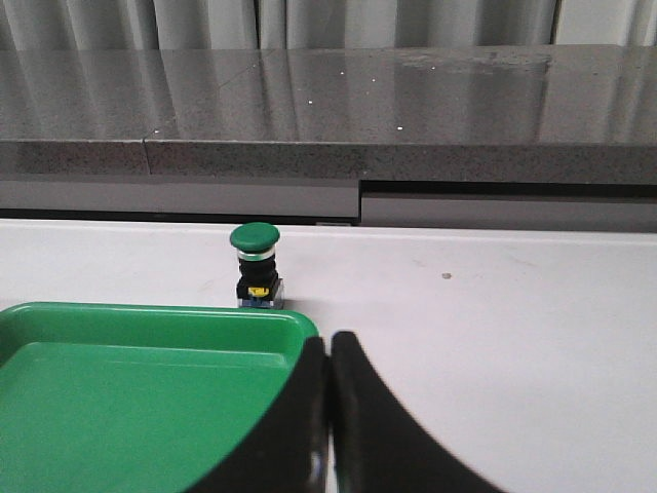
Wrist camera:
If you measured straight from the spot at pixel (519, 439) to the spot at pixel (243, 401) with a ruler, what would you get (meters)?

Around 0.175 metres.

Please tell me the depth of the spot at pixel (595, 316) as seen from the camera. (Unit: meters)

It's about 0.407 metres away.

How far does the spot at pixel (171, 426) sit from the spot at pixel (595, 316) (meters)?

About 0.329 metres, straight-line.

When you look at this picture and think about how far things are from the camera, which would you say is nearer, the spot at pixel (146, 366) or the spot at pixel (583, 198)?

Looks like the spot at pixel (146, 366).

